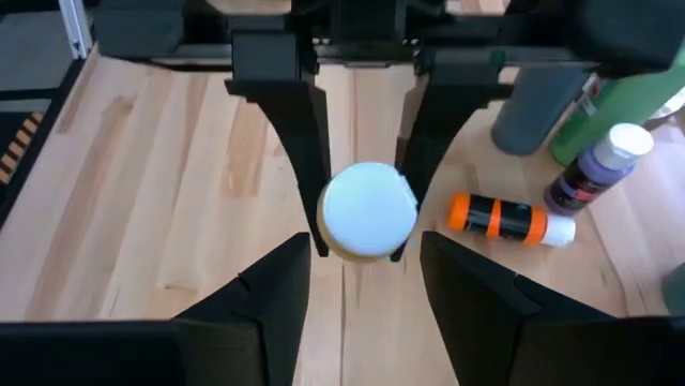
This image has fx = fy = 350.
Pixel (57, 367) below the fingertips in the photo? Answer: yes
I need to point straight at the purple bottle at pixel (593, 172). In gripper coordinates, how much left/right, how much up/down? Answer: 17.9 cm right, 2.3 cm down
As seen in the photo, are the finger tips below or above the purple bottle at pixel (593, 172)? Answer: below
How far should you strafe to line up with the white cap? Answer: 0.2 cm left
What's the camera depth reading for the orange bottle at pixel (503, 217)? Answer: 28.8 cm
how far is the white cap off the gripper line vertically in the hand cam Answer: 1.6 cm up
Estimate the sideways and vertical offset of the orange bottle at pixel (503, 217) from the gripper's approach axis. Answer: 12.5 cm right, 6.6 cm down
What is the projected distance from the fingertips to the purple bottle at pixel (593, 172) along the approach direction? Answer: 15.1 cm
